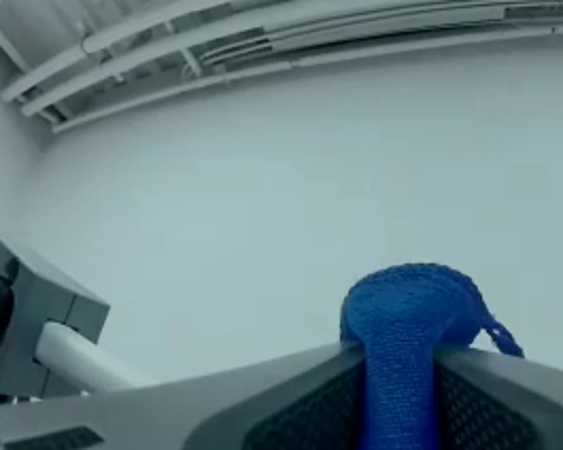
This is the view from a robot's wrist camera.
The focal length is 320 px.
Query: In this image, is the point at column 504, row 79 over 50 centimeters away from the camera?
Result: Yes.
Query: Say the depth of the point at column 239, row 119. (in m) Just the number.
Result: 1.629
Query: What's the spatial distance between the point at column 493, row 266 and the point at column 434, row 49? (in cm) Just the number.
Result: 118.0
